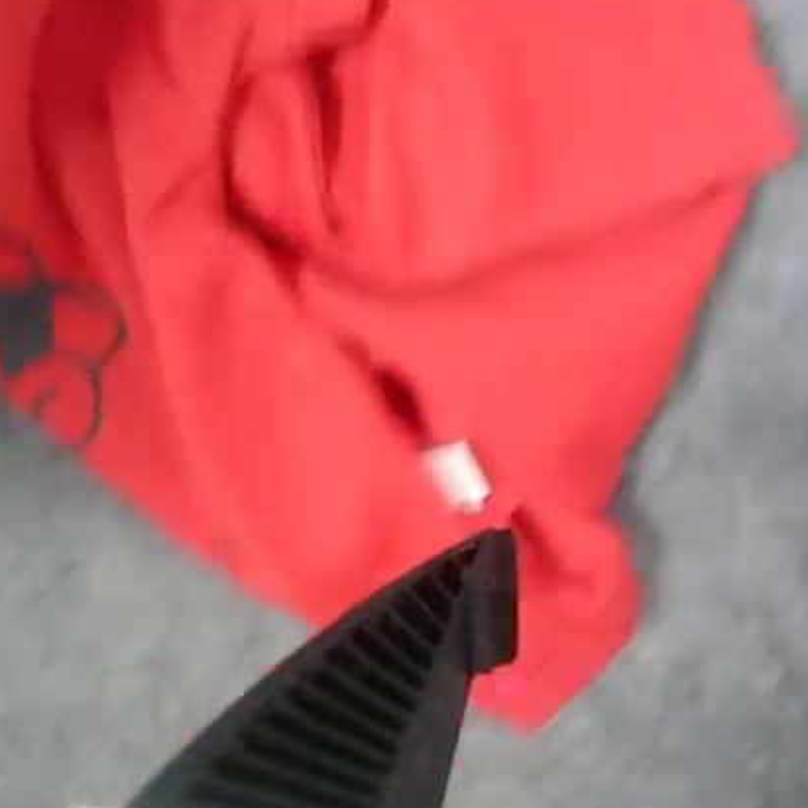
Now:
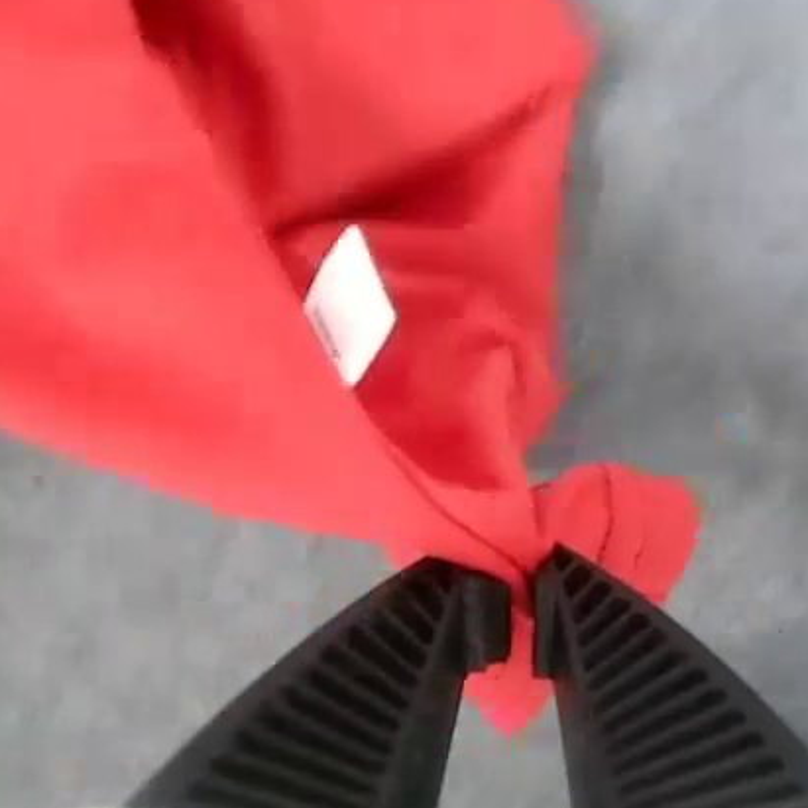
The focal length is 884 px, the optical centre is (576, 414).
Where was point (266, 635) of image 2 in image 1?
hidden
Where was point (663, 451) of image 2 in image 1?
out of view
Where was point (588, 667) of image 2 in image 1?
on the gripper
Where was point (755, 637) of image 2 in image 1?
out of view
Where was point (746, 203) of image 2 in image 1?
out of view
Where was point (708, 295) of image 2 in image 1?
out of view
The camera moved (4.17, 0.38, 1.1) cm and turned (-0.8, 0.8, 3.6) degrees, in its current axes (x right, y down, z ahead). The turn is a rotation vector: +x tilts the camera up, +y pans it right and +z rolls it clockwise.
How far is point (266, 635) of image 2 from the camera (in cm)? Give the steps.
In image 1: hidden, so can't triangulate
Depth by eye: about 25.0 cm
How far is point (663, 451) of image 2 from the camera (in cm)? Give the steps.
In image 1: out of view, so can't triangulate
Depth by eye: about 25.5 cm
